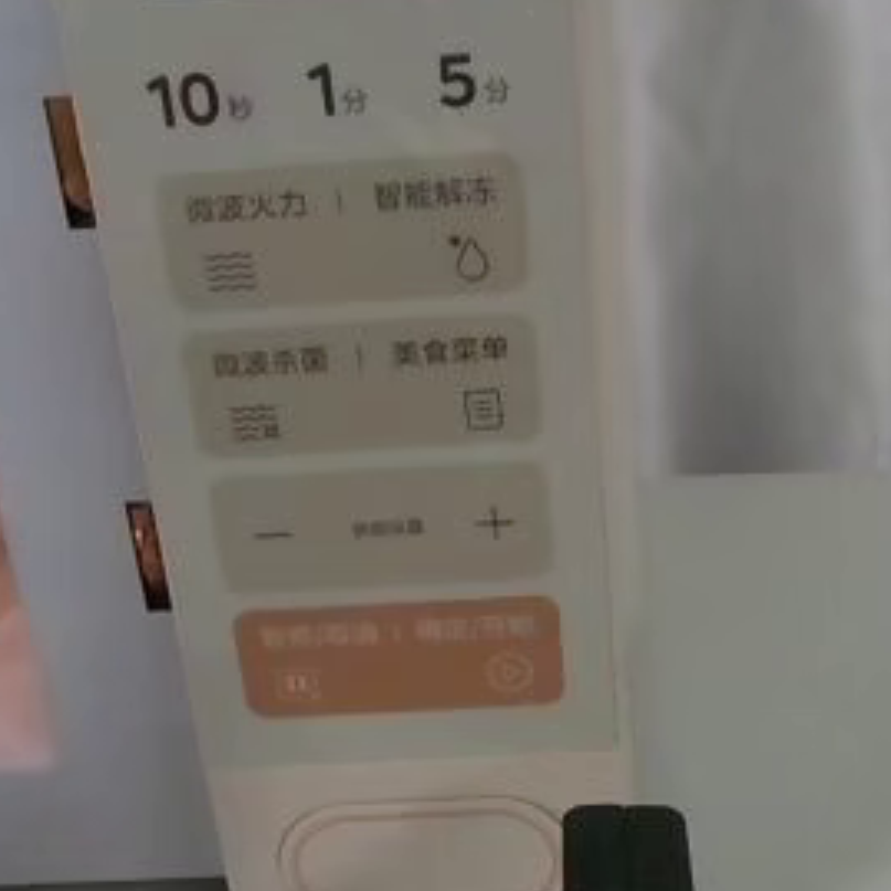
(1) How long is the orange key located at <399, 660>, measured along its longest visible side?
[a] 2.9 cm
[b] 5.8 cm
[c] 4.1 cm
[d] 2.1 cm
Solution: b
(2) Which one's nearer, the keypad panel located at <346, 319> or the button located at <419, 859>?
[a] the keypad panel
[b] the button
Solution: a
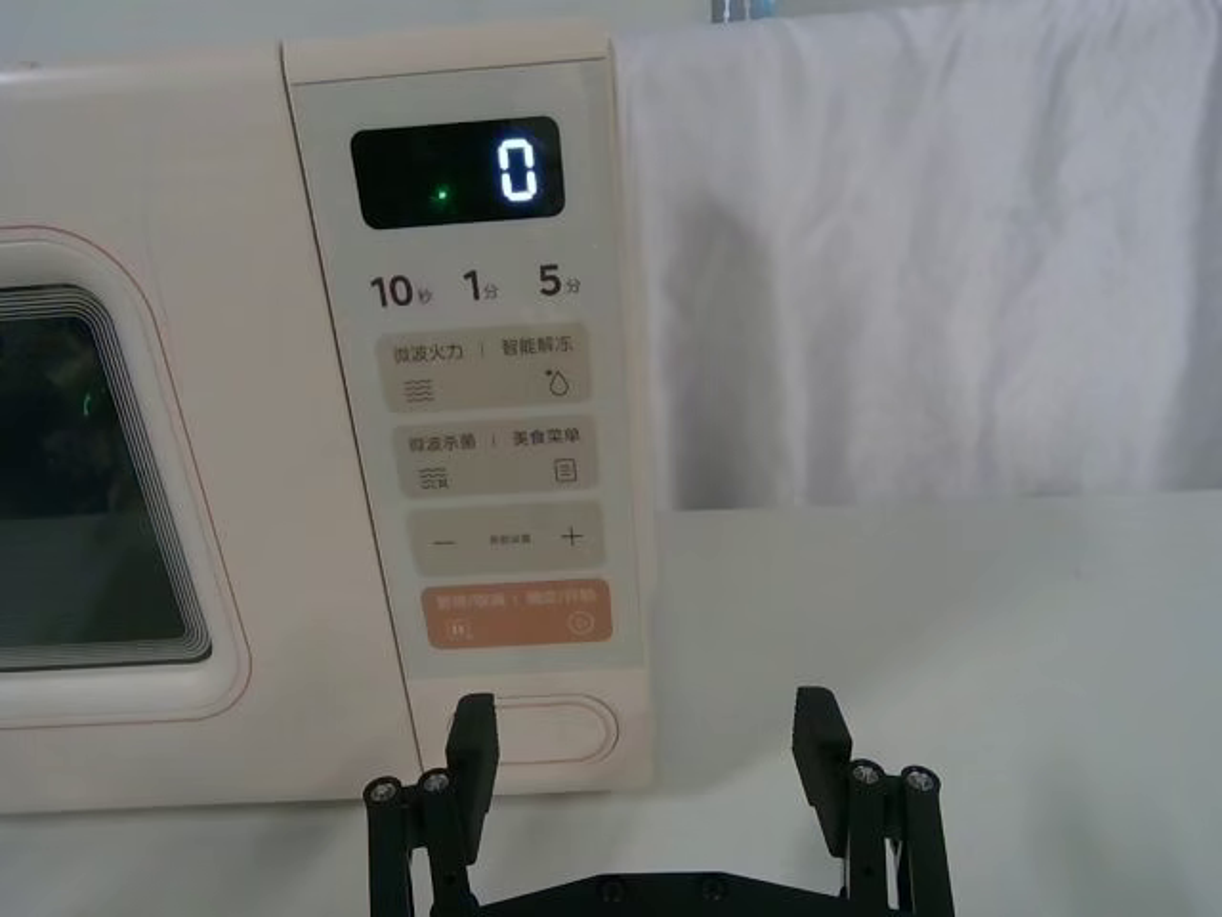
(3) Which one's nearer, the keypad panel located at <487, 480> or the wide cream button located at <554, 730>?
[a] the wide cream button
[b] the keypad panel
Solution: b
